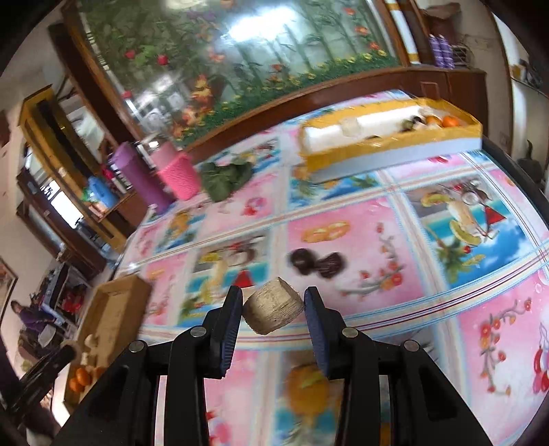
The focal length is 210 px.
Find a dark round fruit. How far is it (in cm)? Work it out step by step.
Position in the image: (304, 259)
Edges: (295, 249), (313, 269)
Size in the image = sqrt((313 - 295)^2 + (269 - 249)^2) = 27 px
Actual size: about 2.5 cm
Distance = focal length * actual size / size in the image = 210 * 2.5 / 27 = 19.4 cm
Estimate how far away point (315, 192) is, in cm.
27.7
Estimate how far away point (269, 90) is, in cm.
104.8
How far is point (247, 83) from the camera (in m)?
1.04
